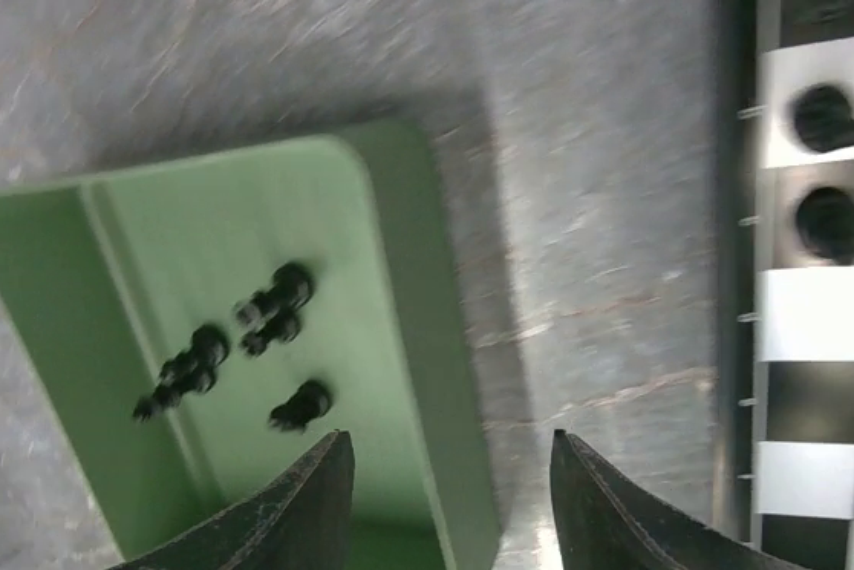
A person stands in front of the camera, facing it. Which of their hands, left or right, is nearer to the green tray near 126,253?
Right
Which direction of camera yaw, left or right, would bring the green tray near 126,253 closer to the middle of the image?
Left
